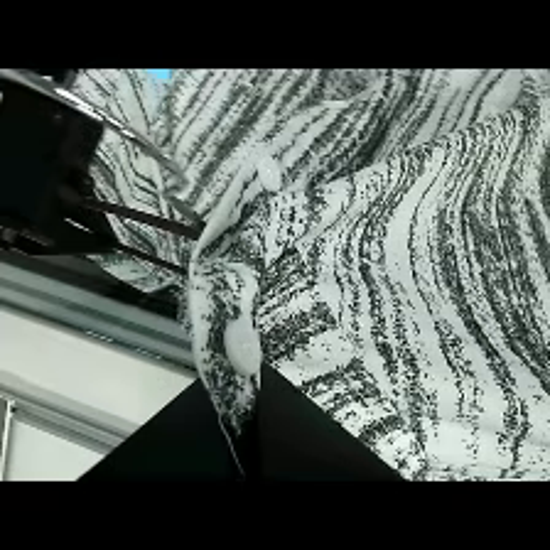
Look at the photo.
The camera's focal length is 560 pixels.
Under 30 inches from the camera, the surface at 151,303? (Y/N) Y
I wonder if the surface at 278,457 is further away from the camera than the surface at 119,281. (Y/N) N
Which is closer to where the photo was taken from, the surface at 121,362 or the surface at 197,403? the surface at 197,403
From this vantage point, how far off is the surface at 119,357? approximately 20.9 inches
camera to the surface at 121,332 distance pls approximately 20.7 inches
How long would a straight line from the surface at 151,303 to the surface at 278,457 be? approximately 16.6 inches
